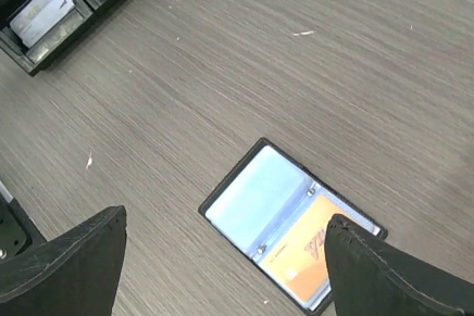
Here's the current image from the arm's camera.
Prompt: How far is the fingertip position from the yellowish-orange card at pixel (296, 263)?
Response: 10.0 inches

